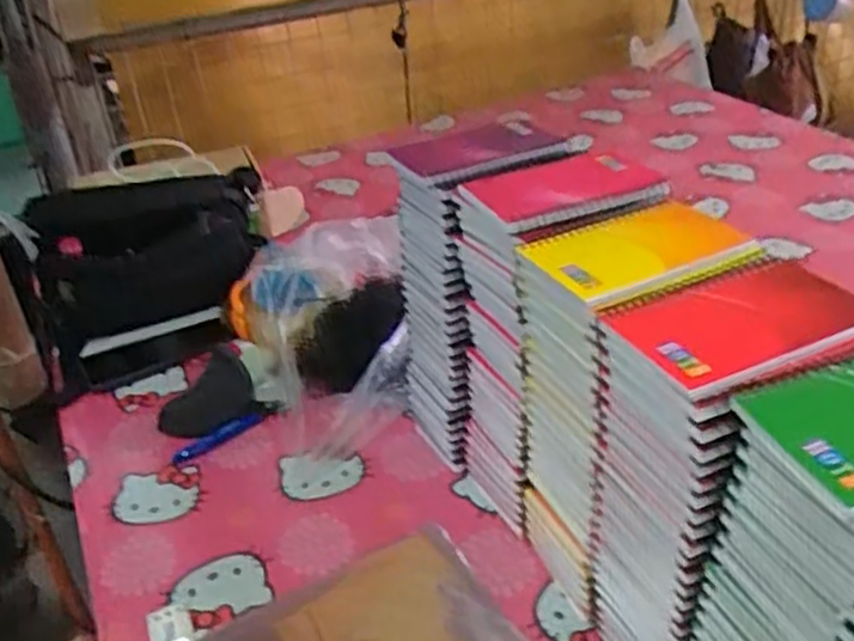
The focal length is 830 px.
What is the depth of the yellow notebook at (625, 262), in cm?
54.0
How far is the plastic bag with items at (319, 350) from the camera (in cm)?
90.2
